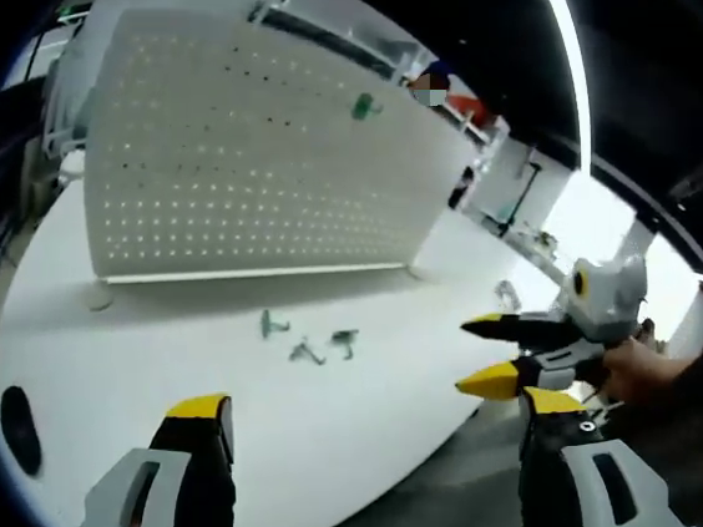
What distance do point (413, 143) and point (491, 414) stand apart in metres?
0.506

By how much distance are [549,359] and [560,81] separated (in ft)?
12.975

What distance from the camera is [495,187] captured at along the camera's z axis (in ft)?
15.765

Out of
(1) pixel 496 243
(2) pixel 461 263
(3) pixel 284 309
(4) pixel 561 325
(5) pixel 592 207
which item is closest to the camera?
(4) pixel 561 325

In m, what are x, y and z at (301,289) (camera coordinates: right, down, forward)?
(-0.089, 0.046, 0.461)

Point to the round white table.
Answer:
(119,343)

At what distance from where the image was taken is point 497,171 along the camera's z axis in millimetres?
4734

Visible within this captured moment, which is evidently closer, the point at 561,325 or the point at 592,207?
the point at 561,325

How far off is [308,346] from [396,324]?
0.622 ft

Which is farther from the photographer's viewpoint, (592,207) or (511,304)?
(592,207)

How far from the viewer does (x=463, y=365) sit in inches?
17.31

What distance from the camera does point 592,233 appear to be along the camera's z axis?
3.513 m

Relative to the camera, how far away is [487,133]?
3998 mm

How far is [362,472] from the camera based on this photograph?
223 mm

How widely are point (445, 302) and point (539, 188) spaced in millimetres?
5322

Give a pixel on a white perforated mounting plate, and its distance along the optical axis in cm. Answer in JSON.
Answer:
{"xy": [258, 155], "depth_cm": 32.2}

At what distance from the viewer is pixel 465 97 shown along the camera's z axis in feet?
11.396

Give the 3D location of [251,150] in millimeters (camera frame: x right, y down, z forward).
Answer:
(-135, -149, 311)

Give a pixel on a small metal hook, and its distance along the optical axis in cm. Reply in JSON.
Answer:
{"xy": [507, 295], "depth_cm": 81.2}

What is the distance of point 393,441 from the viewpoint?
10.65 inches
